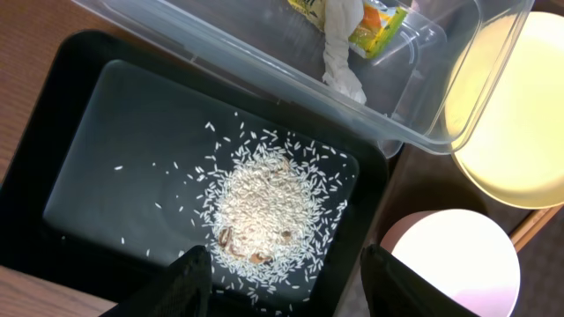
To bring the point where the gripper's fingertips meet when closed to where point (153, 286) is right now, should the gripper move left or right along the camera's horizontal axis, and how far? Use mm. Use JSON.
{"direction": "left", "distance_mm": 29}

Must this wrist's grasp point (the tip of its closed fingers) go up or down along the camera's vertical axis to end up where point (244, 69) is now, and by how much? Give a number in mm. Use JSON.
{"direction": "up", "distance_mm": 101}

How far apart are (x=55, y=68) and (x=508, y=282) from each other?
40.3 cm

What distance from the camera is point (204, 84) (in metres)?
0.250

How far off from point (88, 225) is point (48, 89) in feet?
0.388

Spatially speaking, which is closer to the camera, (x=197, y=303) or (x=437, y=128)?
(x=197, y=303)

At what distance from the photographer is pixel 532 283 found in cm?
29.6

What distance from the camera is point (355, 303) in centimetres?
27.8

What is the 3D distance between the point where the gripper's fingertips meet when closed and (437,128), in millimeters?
158

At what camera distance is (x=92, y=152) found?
0.820 ft

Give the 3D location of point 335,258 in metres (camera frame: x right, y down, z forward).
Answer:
(0.048, 0.094, 0.271)

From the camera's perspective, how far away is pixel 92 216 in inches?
9.89

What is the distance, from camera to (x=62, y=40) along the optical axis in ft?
0.814

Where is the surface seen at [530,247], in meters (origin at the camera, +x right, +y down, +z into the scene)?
(0.256, 0.092, 0.294)

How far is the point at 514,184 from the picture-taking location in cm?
28.6

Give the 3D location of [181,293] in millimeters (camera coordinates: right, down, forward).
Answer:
(-26, 34, 71)

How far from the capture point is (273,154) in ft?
0.869

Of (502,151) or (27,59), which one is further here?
(502,151)

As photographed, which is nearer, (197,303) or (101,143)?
(197,303)

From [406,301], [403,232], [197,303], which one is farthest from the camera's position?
[403,232]

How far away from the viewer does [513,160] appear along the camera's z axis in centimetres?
28.6

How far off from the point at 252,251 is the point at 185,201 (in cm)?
7.7

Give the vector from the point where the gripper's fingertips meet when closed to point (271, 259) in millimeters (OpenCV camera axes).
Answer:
(-11, 59, 172)

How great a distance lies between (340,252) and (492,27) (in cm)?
21.4

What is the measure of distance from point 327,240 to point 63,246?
236 millimetres

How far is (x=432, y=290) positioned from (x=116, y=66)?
28.3cm

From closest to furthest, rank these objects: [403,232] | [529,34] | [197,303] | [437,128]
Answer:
1. [197,303]
2. [437,128]
3. [403,232]
4. [529,34]
